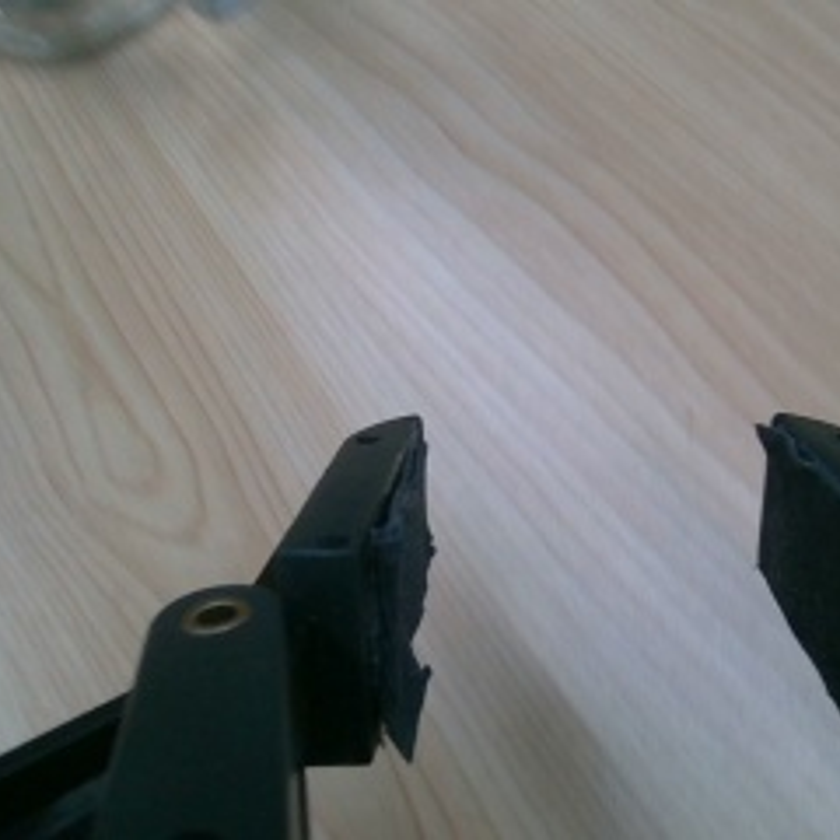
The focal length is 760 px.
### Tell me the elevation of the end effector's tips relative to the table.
I'd estimate 4.6 cm.

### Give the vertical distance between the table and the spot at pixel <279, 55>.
It's 0.0 cm up.

